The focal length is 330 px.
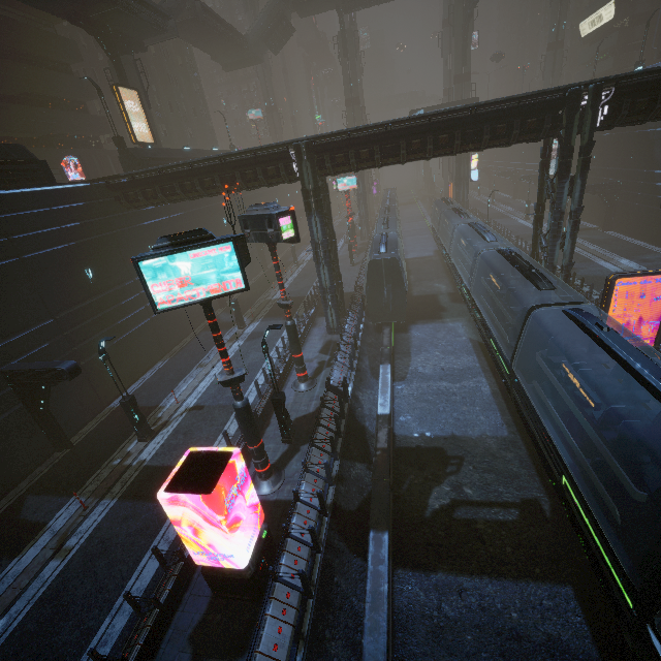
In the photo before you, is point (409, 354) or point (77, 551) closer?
point (77, 551)

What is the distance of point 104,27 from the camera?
84.1 ft

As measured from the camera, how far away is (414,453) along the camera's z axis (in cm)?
1445

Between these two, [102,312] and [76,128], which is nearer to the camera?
[102,312]

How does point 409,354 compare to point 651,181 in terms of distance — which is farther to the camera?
point 651,181

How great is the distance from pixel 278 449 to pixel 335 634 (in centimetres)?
670

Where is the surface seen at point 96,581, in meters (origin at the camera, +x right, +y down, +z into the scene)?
(-7.49, 8.06, 10.59)

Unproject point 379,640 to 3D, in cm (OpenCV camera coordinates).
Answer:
(126, 797, 848)

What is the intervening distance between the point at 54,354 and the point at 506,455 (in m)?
22.0

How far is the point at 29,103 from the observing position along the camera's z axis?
27.8 m

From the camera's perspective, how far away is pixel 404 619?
9.38m

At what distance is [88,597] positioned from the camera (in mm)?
10203

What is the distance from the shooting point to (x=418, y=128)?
647 inches

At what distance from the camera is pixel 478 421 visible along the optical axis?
50.9ft

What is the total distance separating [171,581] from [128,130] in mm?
29191

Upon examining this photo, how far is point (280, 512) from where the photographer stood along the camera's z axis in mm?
11742

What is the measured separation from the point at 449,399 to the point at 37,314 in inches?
835

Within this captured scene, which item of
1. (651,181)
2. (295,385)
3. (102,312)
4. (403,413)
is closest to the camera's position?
(403,413)

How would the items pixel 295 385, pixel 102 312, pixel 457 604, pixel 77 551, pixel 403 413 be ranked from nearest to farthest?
pixel 457 604
pixel 77 551
pixel 403 413
pixel 295 385
pixel 102 312

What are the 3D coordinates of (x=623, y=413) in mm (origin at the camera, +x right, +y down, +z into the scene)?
(7288, 2069, 8227)

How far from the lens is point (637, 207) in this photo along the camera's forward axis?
100 feet

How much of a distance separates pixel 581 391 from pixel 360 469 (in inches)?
337

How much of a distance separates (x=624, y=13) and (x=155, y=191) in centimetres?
7028
